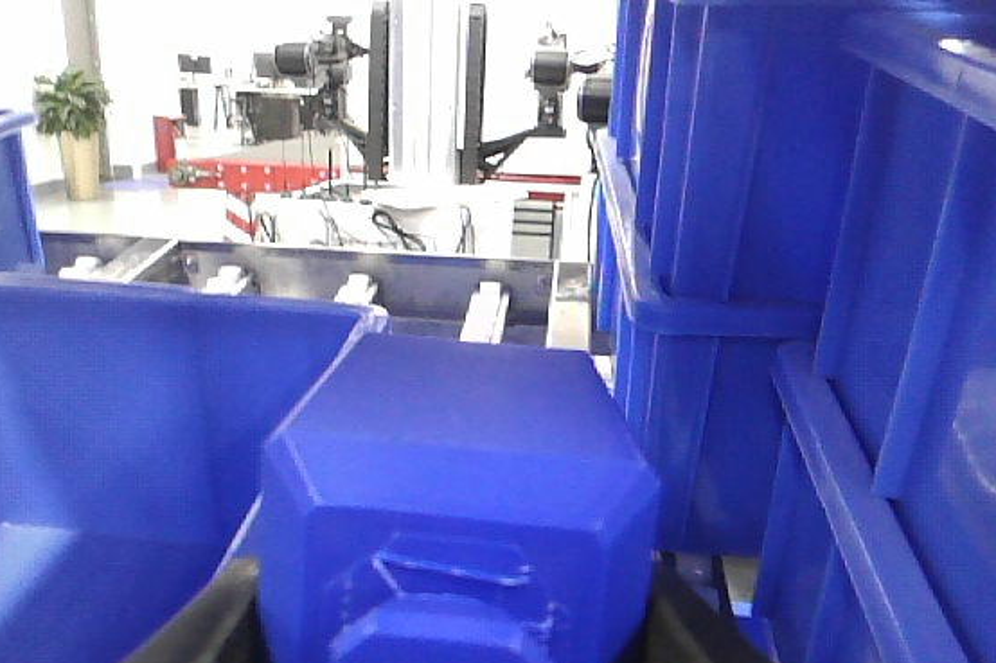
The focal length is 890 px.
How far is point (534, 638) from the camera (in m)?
0.09
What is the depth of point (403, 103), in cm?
217.9
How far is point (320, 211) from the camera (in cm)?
175.0
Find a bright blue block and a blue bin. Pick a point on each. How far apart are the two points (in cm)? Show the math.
Bright blue block: pixel (455, 477), depth ≈ 9.6 cm
Blue bin: pixel (74, 450), depth ≈ 53.9 cm
Gap in the image plane ≈ 22.9 cm
Depth gap = 53.9 − 9.6 = 44.3 cm
Distance = √(gap in the image plane² + depth gap²) = √(22.9² + 44.3²) = 49.9 cm
